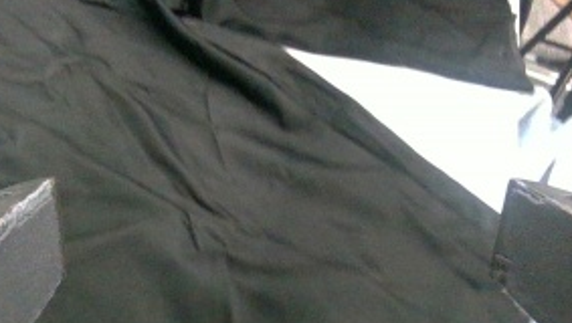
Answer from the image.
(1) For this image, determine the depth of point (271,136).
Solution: I'd estimate 22.2 cm.
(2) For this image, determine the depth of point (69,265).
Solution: I'd estimate 16.6 cm.
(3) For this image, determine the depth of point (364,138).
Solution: I'd estimate 23.4 cm.
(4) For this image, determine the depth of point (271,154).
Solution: I'd estimate 21.7 cm.
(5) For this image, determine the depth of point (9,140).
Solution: I'd estimate 18.9 cm.
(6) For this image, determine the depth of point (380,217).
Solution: I'd estimate 20.9 cm.
